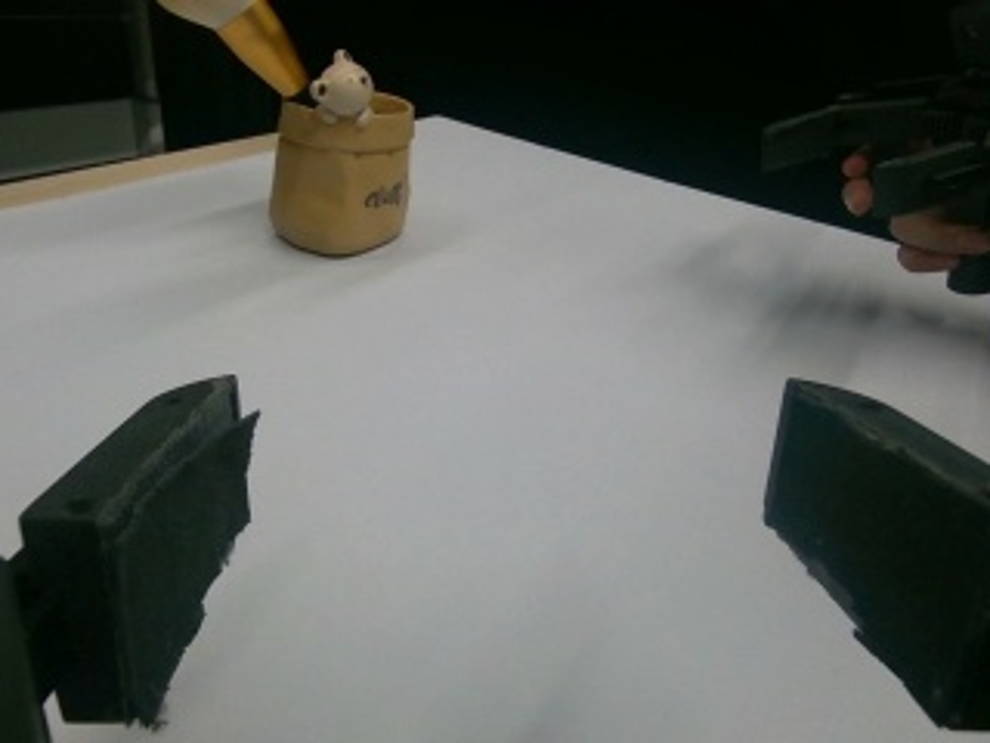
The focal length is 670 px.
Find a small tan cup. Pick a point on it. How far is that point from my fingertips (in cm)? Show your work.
Where the fingertips would meet: pixel (505, 416), depth: about 11.4 cm
Small tan cup: pixel (341, 162), depth: about 35.8 cm
Forward = object depth - fingertip depth = 35.8 - 11.4 = 24.4 cm
Right of the fingertips: about -6.7 cm
Down from the fingertips: about -11.9 cm
Straight-line distance = sqrt(forward^2 + right^2 + down^2) = sqrt(24.4^2 + (-6.7)^2 + (-11.9)^2) = 28.0 cm
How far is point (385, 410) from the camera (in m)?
0.272
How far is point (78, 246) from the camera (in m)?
0.360
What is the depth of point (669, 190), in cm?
56.6
